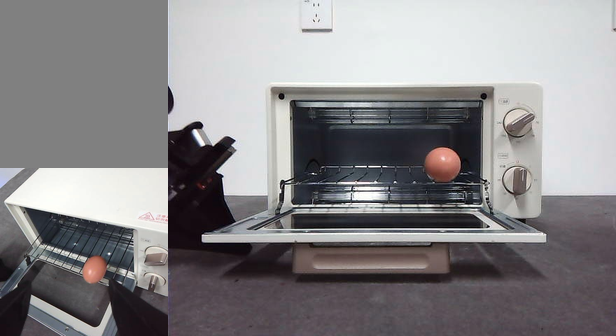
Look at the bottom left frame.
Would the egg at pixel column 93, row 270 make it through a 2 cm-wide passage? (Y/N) N
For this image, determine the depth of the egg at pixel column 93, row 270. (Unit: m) roughly 0.364 m
